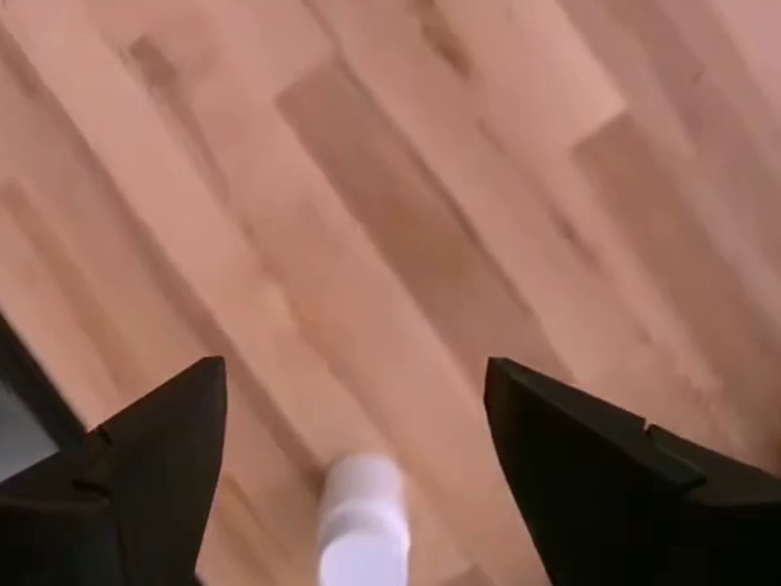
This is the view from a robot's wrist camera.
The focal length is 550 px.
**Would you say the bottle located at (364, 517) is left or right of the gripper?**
Right.

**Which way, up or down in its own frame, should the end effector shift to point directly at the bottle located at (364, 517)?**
Down.

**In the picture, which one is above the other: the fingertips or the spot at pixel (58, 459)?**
The fingertips.

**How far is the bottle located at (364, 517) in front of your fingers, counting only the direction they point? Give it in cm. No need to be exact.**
About 8 centimetres.

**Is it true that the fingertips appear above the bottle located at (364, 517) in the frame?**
Yes.

